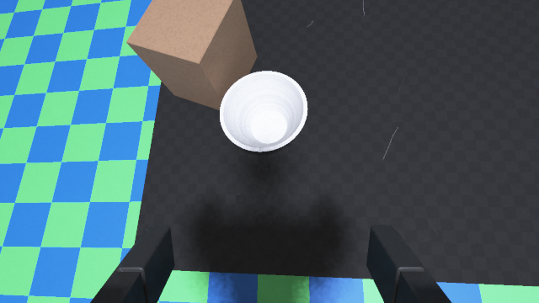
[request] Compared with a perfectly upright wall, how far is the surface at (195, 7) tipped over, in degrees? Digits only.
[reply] 90
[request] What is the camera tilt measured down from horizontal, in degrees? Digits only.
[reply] 70
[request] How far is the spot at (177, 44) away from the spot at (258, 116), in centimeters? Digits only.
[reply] 10.7
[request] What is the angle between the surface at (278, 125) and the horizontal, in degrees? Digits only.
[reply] 0
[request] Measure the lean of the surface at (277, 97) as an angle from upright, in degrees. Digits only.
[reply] 25
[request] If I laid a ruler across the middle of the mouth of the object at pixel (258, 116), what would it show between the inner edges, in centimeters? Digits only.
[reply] 7.5
